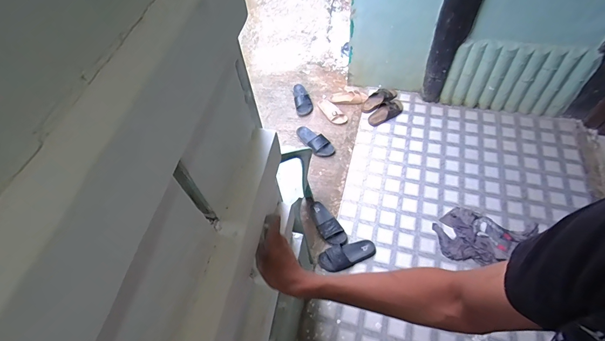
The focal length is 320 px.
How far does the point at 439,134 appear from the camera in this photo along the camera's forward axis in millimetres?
2004

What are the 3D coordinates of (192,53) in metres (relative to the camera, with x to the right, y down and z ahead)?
(-0.095, -0.101, 0.275)

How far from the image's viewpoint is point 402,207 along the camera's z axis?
5.703ft

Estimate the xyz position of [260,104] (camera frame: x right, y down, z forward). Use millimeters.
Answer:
(-293, -465, 2237)

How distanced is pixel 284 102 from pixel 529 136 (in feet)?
5.026

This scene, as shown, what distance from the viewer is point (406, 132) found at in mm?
2038

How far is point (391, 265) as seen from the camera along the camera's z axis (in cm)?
154.0

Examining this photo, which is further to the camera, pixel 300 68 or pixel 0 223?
pixel 300 68

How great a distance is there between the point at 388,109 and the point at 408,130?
0.186m

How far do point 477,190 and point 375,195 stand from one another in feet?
1.784

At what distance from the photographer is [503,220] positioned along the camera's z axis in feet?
5.326

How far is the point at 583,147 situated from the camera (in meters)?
1.814

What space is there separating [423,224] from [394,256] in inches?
9.74

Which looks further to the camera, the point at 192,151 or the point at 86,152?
the point at 192,151

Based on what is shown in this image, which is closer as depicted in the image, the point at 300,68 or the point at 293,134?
the point at 293,134

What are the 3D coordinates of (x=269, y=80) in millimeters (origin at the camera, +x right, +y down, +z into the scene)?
(-247, -673, 2385)

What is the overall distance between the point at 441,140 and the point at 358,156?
0.524m

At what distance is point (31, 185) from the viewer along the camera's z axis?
0.584ft

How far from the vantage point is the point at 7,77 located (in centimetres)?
36.7

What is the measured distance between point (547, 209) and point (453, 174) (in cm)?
46.3

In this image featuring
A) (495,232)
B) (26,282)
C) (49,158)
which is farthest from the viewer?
(495,232)

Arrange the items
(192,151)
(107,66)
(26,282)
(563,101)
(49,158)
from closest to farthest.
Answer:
1. (26,282)
2. (49,158)
3. (107,66)
4. (192,151)
5. (563,101)

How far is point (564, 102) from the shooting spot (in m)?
1.839
